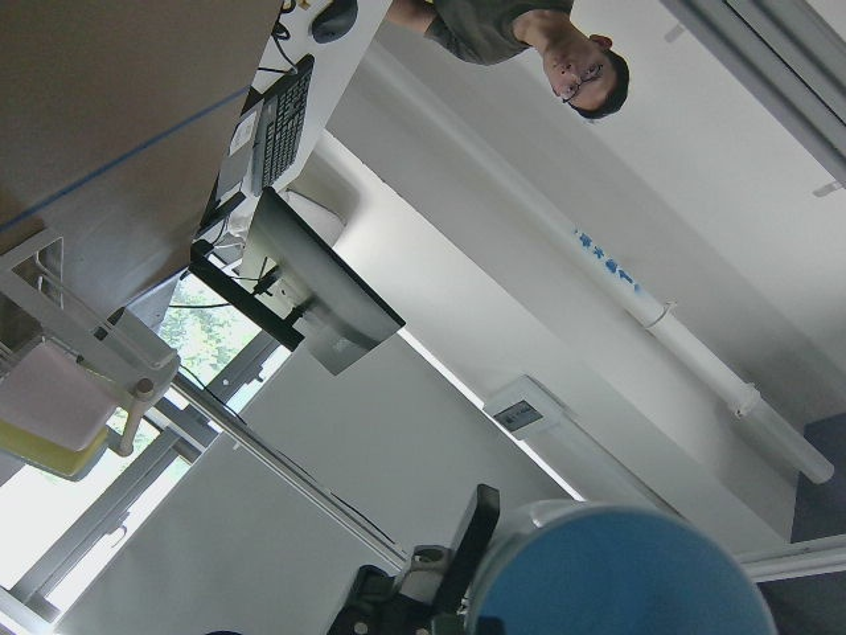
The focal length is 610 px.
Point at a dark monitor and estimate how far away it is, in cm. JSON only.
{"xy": [304, 294], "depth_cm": 115.2}
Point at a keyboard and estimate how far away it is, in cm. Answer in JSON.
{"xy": [283, 111], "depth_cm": 118.2}
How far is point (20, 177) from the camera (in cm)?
47.9
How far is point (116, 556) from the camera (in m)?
2.122
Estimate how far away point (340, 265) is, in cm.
99.8
